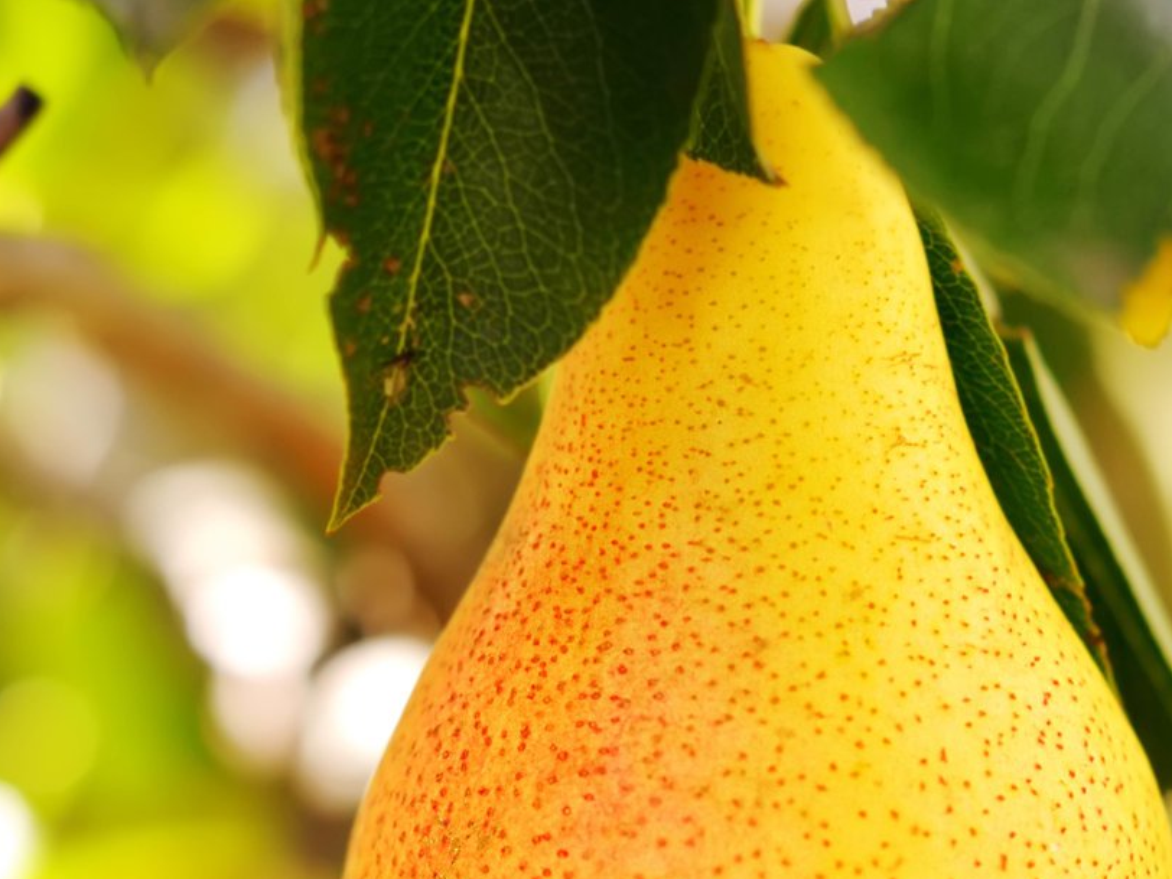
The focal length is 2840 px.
Need the closer of the dark green leaf near 1123,592 and the pear near 764,800 to the camera. Reply in plain English.
The pear is closest.

